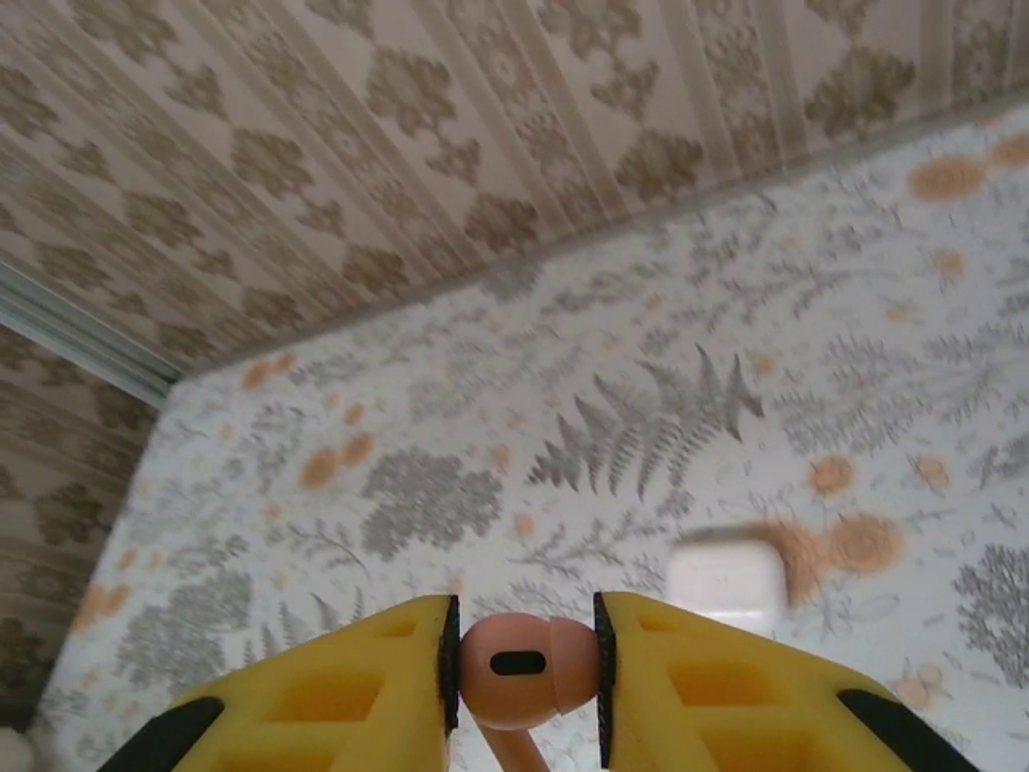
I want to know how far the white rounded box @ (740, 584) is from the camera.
Somewhere near 306 mm.
